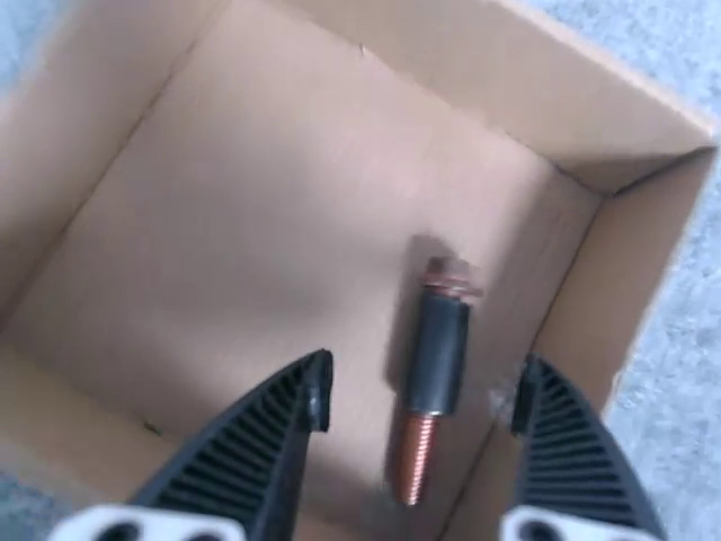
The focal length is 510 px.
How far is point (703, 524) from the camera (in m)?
0.17
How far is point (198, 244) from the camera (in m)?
0.16
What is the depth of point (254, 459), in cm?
9.0
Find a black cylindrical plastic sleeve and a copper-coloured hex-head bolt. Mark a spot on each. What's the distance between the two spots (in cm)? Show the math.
Black cylindrical plastic sleeve: at (436, 363), depth ≈ 15.9 cm
Copper-coloured hex-head bolt: at (448, 292), depth ≈ 16.5 cm
Gap in the image plane ≈ 2.2 cm
Depth gap = 16.5 - 15.9 = 0.6 cm
Total distance = √(gap in the image plane² + depth gap²) = √(2.2² + 0.6²) = 2.3 cm
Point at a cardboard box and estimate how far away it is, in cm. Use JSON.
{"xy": [237, 177], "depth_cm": 16.7}
